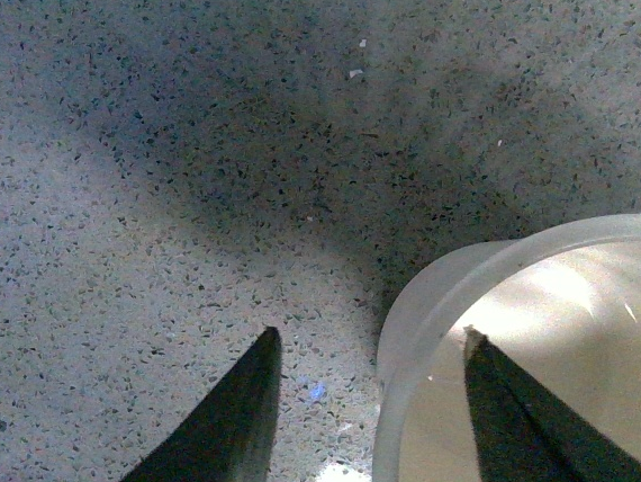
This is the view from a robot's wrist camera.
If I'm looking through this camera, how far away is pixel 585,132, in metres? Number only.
0.156
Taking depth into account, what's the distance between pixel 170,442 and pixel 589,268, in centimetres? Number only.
14.4
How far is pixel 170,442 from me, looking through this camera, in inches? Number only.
2.6
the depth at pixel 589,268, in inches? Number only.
5.9
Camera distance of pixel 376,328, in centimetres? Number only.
15.9
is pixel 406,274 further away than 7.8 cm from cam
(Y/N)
Y.
